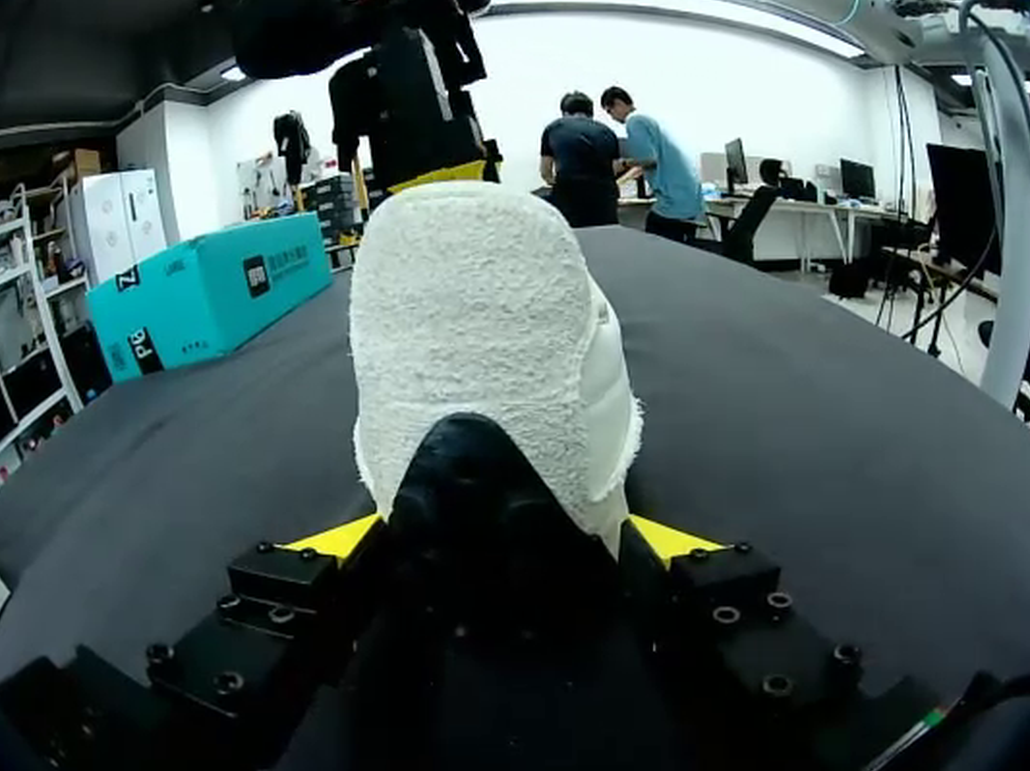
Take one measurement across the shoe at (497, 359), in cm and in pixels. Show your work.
Real size: about 7.0 cm
Endpoints: (350, 335), (630, 382)
Size in the image = sqrt((630 - 350)^2 + (382 - 335)^2) = 284 px
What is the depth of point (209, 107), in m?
2.535
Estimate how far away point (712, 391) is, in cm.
21.2
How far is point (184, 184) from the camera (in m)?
2.448
